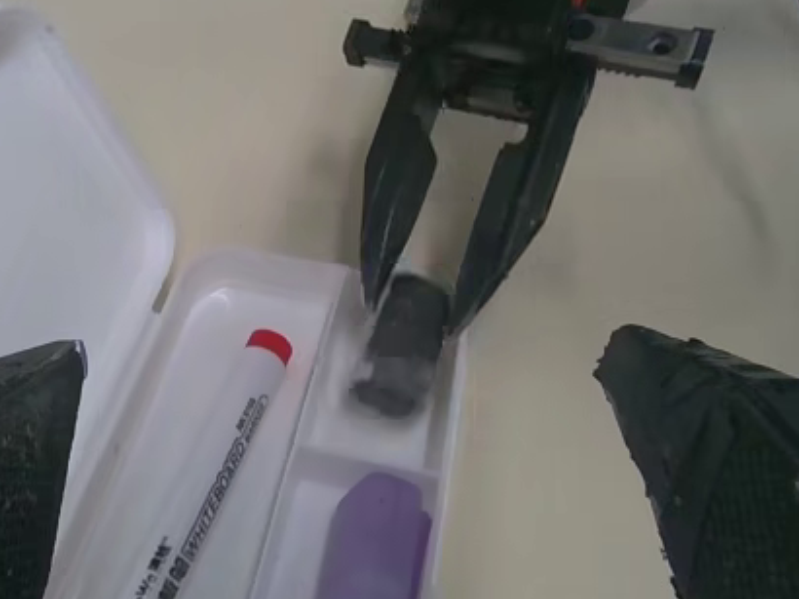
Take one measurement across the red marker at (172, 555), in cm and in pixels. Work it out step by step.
Physical size: about 1.3 cm
Edge pixels: (148, 543), (193, 566)
Size in the image = sqrt((193 - 148)^2 + (566 - 543)^2) = 51 px
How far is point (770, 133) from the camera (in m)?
0.293
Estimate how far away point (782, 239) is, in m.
0.259
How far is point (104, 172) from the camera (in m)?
0.222
